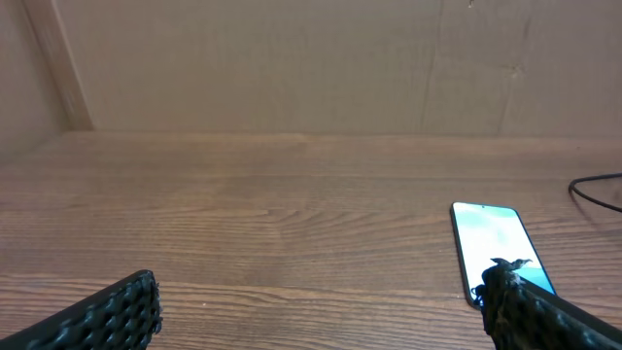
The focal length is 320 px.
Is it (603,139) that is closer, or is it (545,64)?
(545,64)

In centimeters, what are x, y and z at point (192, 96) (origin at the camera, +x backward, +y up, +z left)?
(-60.4, 15.1, 22.8)

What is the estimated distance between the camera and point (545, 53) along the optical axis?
53.1 centimetres

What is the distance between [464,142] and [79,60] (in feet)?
2.396

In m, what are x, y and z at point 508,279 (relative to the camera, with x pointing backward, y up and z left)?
(-0.084, -0.028, -0.053)

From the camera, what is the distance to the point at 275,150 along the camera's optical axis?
561 mm

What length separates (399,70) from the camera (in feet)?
1.834

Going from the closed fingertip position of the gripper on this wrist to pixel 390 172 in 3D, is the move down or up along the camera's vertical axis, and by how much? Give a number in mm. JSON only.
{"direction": "up", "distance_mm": 39}

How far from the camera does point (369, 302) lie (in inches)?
11.20

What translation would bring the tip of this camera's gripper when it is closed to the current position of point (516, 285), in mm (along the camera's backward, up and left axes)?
(14, 5, -54)

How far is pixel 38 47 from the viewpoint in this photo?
1.898 feet

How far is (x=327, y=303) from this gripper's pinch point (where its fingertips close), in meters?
0.207

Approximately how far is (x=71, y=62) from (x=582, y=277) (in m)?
0.831

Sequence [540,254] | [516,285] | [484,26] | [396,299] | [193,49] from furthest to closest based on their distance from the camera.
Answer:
[193,49]
[484,26]
[540,254]
[396,299]
[516,285]

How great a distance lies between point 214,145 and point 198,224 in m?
0.230

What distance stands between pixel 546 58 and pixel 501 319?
2.027ft

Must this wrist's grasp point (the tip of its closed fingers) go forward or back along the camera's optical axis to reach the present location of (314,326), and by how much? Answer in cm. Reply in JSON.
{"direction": "forward", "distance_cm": 17.1}

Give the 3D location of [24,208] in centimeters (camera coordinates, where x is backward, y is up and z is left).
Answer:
(-41.9, -4.4, 38.5)

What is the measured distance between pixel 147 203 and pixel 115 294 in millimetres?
394

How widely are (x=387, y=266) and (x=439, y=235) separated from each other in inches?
3.26

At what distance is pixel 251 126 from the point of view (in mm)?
625

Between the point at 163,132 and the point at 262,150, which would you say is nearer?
the point at 262,150

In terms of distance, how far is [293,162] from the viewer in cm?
51.9

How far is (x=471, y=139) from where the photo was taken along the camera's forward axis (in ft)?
1.928

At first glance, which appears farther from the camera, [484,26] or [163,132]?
[163,132]

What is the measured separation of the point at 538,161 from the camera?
508 mm

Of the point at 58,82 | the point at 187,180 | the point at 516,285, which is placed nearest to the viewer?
the point at 516,285
